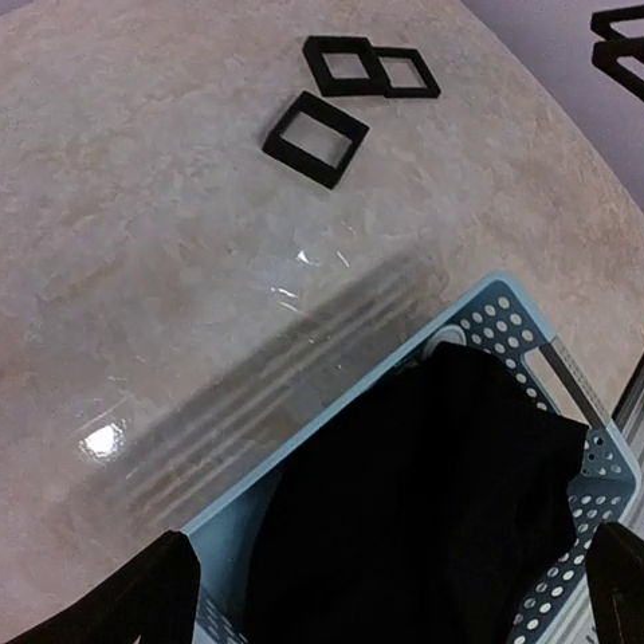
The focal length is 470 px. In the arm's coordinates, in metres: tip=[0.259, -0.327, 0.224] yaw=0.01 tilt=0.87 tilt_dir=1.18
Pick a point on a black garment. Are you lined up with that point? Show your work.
Black garment: at (415, 517)
Going straight down, the gripper lands at: (240, 502)
Error right in the picture: about 0.088 m
Error up in the picture: about -0.004 m
Picture right, in the arm's axes = (cos(yaw), sin(yaw)) = (cos(0.01), sin(0.01)) = (1.000, 0.010)
Picture up, in the arm's axes = (-sin(yaw), cos(yaw)) = (-0.010, 1.000)
Move = error right * picture right + error up * picture up = 0.088 * (1.000, 0.010) + (-0.004) * (-0.010, 1.000) = (0.088, -0.003) m
Goal = tip + move = (0.259, -0.327) + (0.088, -0.003) = (0.347, -0.330) m
Distance to move = sqrt(0.088^2 + (-0.003)^2) = 0.088 m
Lined up (within 0.02 m)? 0.088 >= 0.02, so no
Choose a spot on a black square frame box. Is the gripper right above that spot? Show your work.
Black square frame box: at (295, 157)
Going straight down, the gripper lands at: (240, 502)
Error right in the picture: about 0.017 m
Error up in the picture: about 0.261 m
Picture right, in the arm's axes = (cos(yaw), sin(yaw)) = (cos(0.01), sin(0.01)) = (1.000, 0.010)
Picture up, in the arm's axes = (-sin(yaw), cos(yaw)) = (-0.010, 1.000)
Move = error right * picture right + error up * picture up = 0.017 * (1.000, 0.010) + 0.261 * (-0.010, 1.000) = (0.014, 0.261) m
Goal = tip + move = (0.259, -0.327) + (0.014, 0.261) = (0.273, -0.066) m
Distance to move = sqrt(0.014^2 + 0.261^2) = 0.261 m
Lined up (within 0.02 m)? 0.261 >= 0.02, so no
